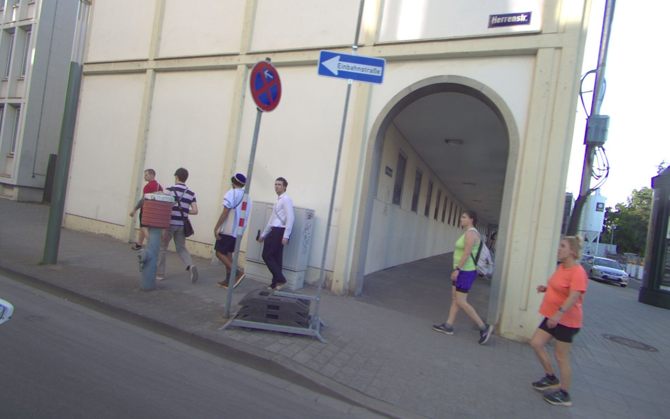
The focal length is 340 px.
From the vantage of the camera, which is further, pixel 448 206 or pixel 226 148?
pixel 448 206

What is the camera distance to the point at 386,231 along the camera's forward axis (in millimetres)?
9550

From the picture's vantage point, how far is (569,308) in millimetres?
3271

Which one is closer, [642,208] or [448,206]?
[448,206]

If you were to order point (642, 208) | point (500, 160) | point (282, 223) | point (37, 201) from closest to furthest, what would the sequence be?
1. point (282, 223)
2. point (500, 160)
3. point (37, 201)
4. point (642, 208)

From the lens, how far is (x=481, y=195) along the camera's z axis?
20560mm

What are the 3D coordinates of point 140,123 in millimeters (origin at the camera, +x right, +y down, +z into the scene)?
(-4698, -2201, 8272)

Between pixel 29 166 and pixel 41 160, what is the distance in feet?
1.61

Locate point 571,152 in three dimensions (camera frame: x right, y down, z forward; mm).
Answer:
(3347, -913, 4899)

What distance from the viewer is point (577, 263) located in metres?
3.42

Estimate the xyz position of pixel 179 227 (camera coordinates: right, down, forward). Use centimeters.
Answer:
(-252, 14, 551)

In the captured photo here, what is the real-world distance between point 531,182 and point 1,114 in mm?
21061

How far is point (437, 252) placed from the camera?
764 inches

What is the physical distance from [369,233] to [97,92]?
8.30 metres

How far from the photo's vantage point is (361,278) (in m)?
6.20

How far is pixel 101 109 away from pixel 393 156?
779 centimetres

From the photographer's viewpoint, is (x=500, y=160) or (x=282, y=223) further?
(x=500, y=160)

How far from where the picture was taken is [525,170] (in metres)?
5.04

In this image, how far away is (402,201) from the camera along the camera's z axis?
425 inches

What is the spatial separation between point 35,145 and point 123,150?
9.41 meters

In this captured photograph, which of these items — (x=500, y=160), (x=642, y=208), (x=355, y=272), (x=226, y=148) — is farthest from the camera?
(x=642, y=208)

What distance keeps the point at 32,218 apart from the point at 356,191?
35.9ft

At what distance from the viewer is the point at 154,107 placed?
8.26m
